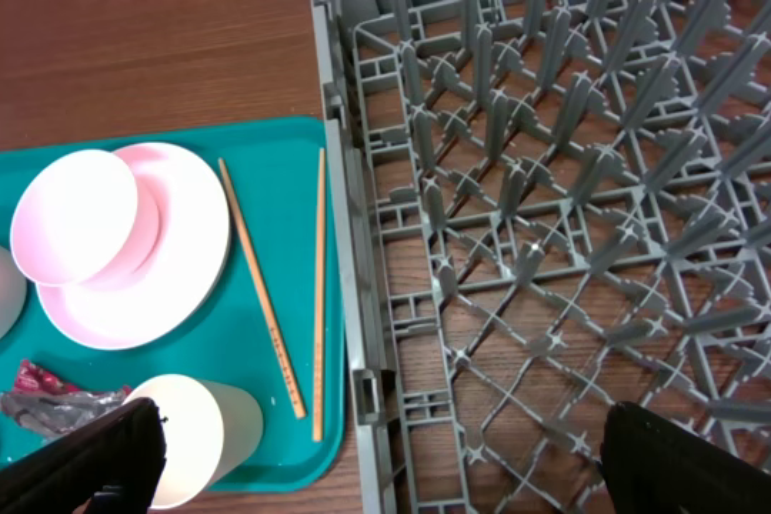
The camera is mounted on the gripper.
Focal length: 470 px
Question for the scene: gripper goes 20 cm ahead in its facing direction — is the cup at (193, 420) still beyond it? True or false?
false
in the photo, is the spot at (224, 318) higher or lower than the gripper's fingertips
higher
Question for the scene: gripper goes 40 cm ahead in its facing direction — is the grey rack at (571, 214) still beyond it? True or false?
false
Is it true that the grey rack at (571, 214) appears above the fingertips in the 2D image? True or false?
true
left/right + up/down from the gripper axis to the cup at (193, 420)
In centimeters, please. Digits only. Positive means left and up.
(+11.3, -13.4)
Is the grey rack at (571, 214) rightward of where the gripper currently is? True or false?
true
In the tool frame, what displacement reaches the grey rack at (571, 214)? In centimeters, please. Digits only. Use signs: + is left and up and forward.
(-14.2, -4.6, +25.9)
